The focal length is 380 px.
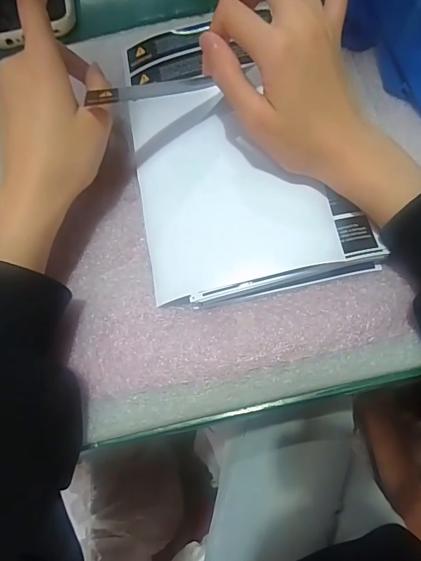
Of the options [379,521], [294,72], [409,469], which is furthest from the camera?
[409,469]

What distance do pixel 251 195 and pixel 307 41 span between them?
0.296ft

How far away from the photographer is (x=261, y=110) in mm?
233

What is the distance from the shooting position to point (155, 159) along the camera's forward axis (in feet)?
0.983

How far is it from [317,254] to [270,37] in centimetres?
12.1

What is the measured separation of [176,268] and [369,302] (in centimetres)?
13.2

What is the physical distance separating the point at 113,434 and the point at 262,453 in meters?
0.170

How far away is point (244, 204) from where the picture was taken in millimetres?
270

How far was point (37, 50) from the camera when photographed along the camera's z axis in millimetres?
250

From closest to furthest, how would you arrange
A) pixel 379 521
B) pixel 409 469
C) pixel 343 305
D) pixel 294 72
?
pixel 294 72 → pixel 343 305 → pixel 379 521 → pixel 409 469

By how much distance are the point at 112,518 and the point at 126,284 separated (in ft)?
1.581

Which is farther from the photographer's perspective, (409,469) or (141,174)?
(409,469)

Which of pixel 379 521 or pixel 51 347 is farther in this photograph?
pixel 379 521

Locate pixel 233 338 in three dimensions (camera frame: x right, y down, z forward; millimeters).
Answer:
(16, 39, 247)

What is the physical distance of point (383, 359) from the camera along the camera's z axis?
238 mm

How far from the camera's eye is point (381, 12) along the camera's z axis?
0.306 meters

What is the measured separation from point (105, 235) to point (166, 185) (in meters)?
0.058

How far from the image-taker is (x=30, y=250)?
247 millimetres

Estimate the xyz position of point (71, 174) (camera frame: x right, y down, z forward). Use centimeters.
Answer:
(-8.7, -6.6, 26.3)

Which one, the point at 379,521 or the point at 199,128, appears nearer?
the point at 199,128

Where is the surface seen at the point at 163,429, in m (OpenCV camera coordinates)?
(-0.031, 0.100, 0.251)

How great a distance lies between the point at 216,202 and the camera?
0.275 metres

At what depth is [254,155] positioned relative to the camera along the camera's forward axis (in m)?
0.276
